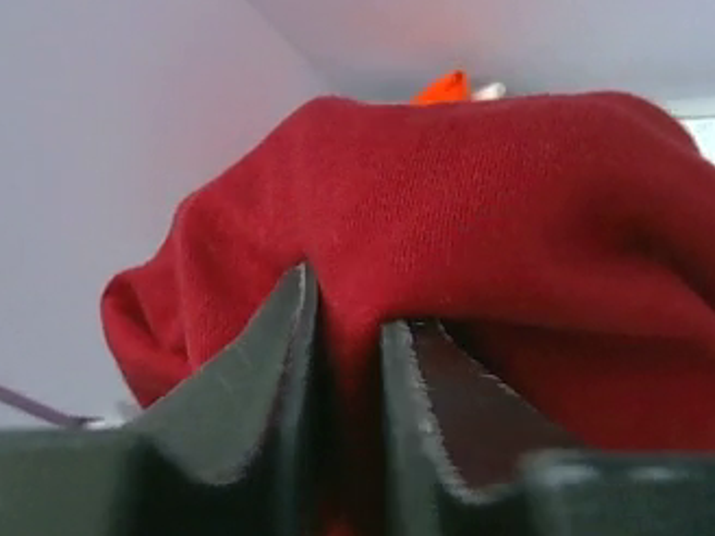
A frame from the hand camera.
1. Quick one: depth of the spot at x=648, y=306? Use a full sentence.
The estimated depth of the spot at x=648, y=306 from the camera is 12.6 cm.
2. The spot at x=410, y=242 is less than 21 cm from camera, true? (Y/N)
Y
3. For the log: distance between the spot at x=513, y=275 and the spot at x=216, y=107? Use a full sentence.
The estimated distance from the spot at x=216, y=107 to the spot at x=513, y=275 is 87.7 cm.
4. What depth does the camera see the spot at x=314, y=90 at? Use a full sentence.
The distance between the lens and the spot at x=314, y=90 is 106.1 cm.
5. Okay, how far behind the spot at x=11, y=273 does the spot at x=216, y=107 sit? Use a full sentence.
The offset in depth of the spot at x=216, y=107 relative to the spot at x=11, y=273 is 14.6 cm.
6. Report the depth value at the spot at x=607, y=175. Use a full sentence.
Measured from the camera, the spot at x=607, y=175 is 12.6 cm away.
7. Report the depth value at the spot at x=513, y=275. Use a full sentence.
The spot at x=513, y=275 sits 11.9 cm from the camera.
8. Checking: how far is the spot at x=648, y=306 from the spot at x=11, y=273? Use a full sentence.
The spot at x=648, y=306 and the spot at x=11, y=273 are 77.8 cm apart.
